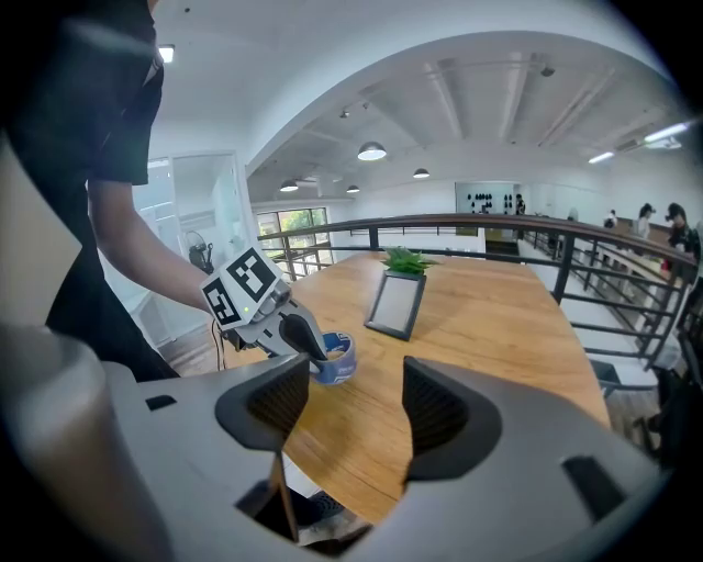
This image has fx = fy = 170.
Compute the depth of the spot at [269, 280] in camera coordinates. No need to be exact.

approx. 0.20 m

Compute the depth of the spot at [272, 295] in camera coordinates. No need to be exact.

approx. 0.21 m

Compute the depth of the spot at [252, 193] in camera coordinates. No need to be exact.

approx. 3.79 m

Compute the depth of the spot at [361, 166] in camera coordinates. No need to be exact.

approx. 5.44 m

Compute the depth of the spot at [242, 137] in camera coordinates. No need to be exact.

approx. 1.80 m

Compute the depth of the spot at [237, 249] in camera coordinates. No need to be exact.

approx. 2.69 m

